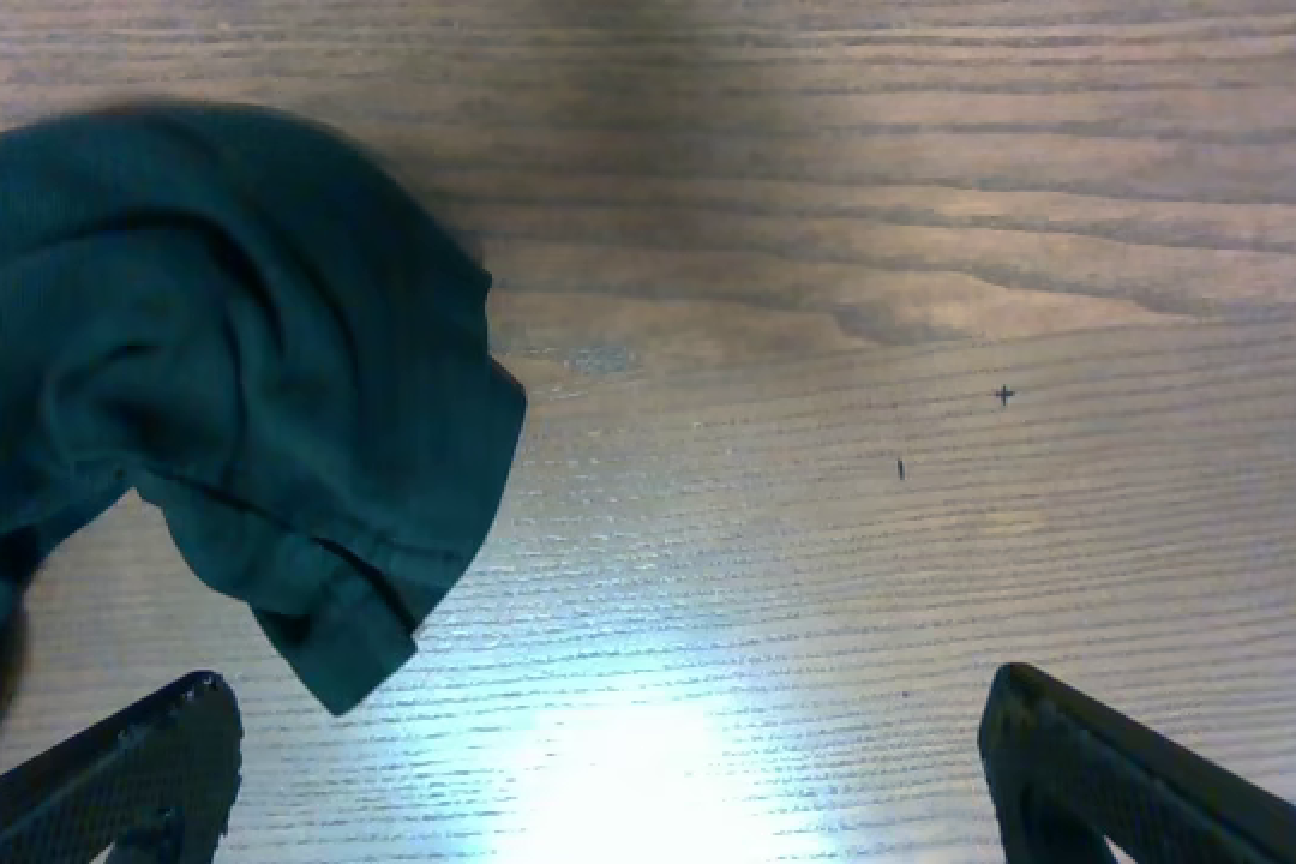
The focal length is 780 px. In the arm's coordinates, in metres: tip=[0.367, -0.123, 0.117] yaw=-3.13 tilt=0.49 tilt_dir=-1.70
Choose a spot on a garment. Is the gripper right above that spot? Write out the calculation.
Garment: at (152, 303)
Where the gripper would land: (554, 566)
Gap right in the picture ≈ -0.097 m
Gap up in the picture ≈ 0.066 m
Picture right, in the arm's axes = (cos(yaw), sin(yaw)) = (cos(-3.13), sin(-3.13)) = (-1.000, -0.012)
Picture up, in the arm's axes = (-sin(yaw), cos(yaw)) = (0.012, -1.000)
Move = gap right * picture right + gap up * picture up = -0.097 * (-1.000, -0.012) + 0.066 * (0.012, -1.000) = (0.098, -0.065) m
Goal = tip + move = (0.367, -0.123) + (0.098, -0.065) = (0.465, -0.188) m
Length of the move = sqrt(0.098^2 + (-0.065)^2) = 0.118 m
Lined up (within 0.02 m)? 0.118 >= 0.02, so no
